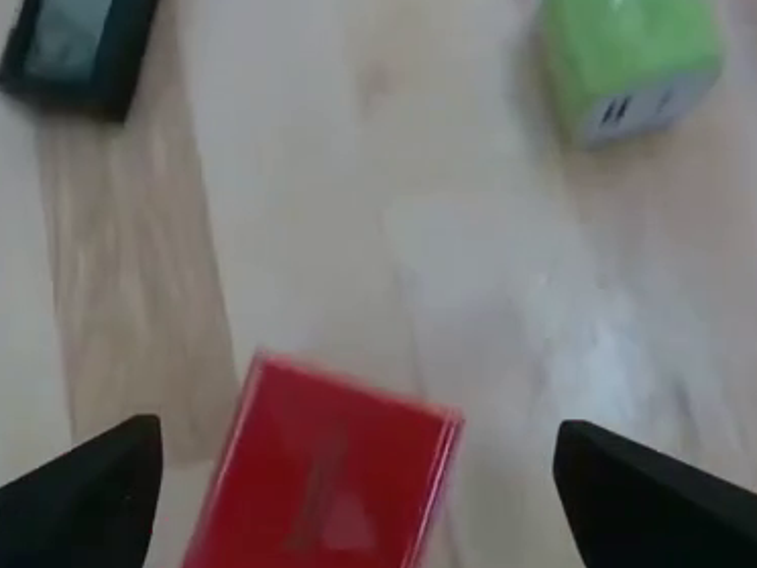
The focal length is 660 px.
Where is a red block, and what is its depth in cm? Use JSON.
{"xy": [316, 514], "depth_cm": 12.6}
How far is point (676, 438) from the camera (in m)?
0.143
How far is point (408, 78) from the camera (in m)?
0.168
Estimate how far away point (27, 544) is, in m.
0.064
